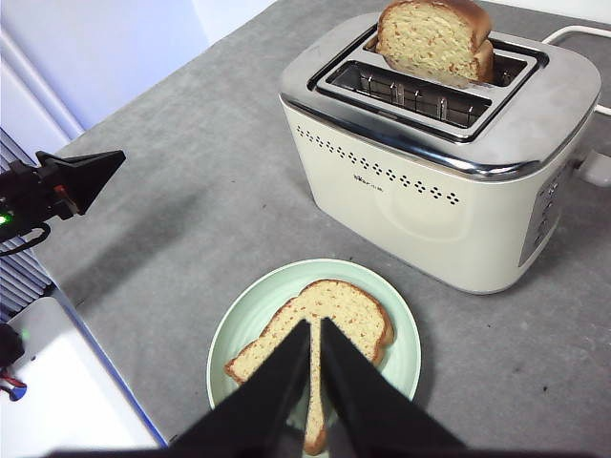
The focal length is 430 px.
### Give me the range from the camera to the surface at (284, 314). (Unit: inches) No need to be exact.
17 inches, roughly.

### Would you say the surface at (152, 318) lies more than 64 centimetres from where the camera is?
no

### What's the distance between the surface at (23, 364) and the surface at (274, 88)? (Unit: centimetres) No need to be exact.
About 53 centimetres apart.

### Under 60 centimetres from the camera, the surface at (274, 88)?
no

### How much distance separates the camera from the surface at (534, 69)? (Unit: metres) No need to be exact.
About 0.33 metres.

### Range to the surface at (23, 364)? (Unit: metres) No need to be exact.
0.49 metres from the camera.

